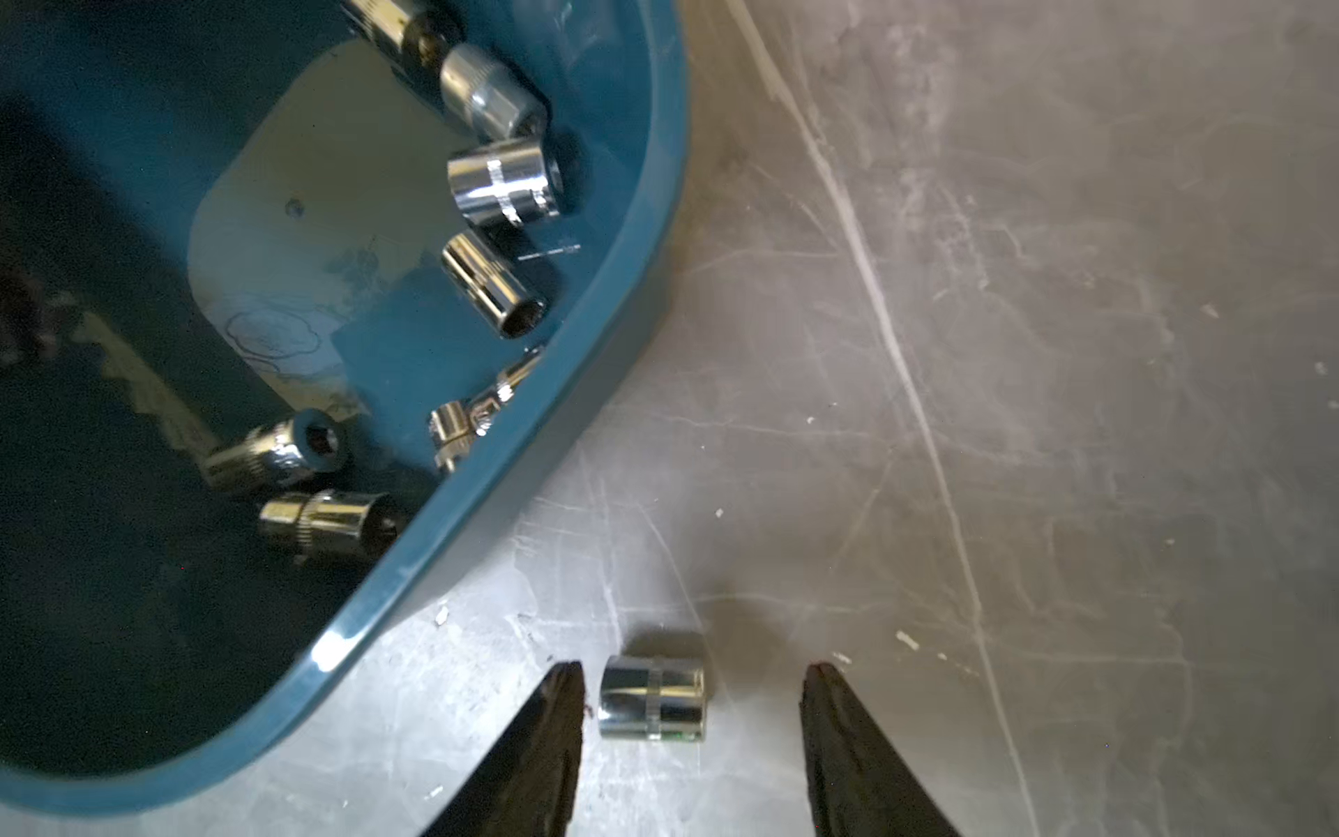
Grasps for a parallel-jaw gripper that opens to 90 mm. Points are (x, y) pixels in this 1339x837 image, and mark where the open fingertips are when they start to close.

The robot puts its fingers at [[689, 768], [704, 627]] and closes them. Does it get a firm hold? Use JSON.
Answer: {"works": true}

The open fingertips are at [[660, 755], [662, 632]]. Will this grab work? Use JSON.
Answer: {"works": true}

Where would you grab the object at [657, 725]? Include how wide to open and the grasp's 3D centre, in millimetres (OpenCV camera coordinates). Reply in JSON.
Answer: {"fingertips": [[572, 721], [739, 679]], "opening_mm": 46, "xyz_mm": [-6, 69, 125]}

